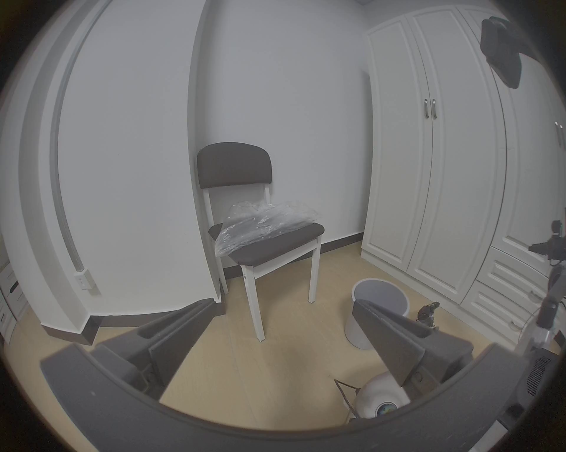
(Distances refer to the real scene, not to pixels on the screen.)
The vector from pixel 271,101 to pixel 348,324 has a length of 1185 mm.
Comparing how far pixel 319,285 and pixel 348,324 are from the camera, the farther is pixel 319,285.
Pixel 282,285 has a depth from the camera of 906 mm.
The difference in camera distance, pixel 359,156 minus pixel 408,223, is 352 mm.
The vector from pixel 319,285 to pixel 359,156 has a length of 1041 mm.
